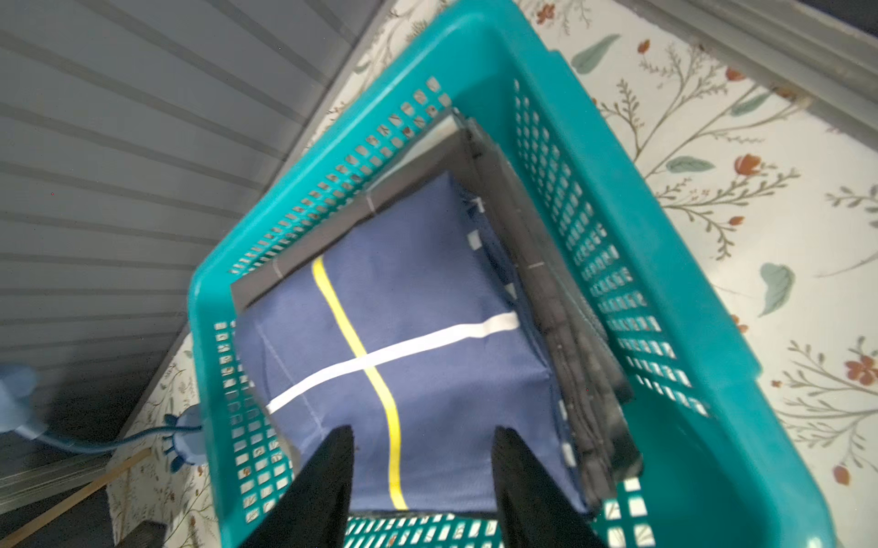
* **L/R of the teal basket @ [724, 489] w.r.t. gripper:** right
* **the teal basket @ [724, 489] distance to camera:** 113 millimetres
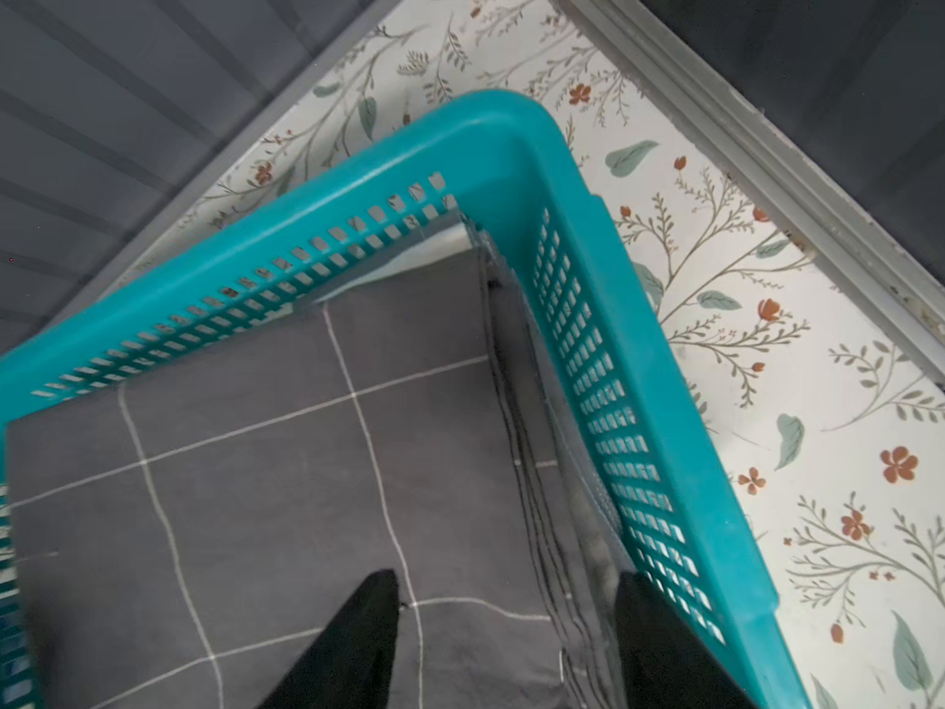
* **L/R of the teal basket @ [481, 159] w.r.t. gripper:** left
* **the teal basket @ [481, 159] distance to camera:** 171 millimetres
